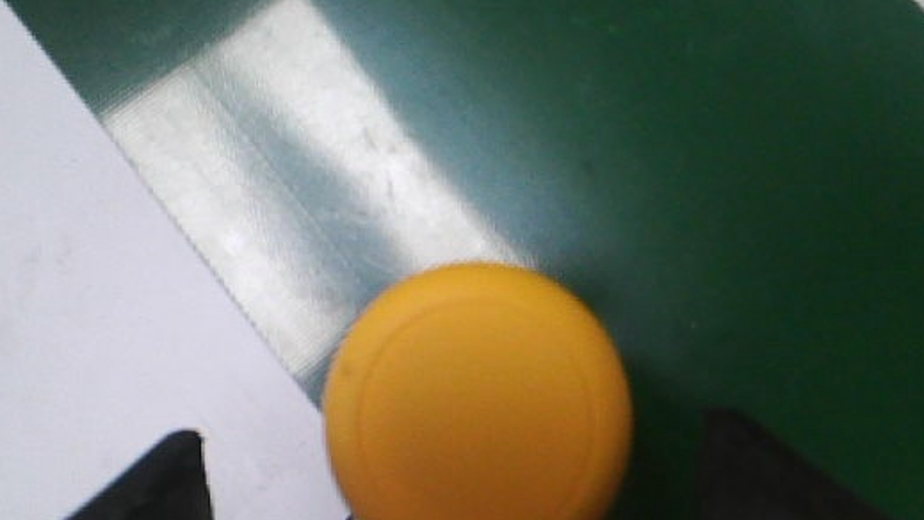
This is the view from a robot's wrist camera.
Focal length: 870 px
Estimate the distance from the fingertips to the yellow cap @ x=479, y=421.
Something like 0.017m.
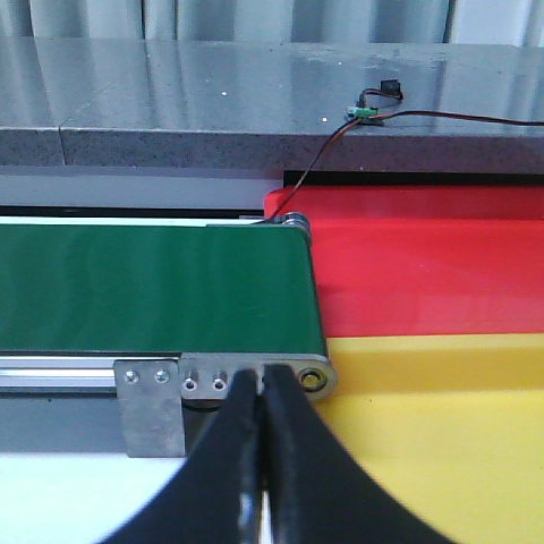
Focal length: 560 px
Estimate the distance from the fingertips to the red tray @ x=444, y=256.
Something like 0.443m.
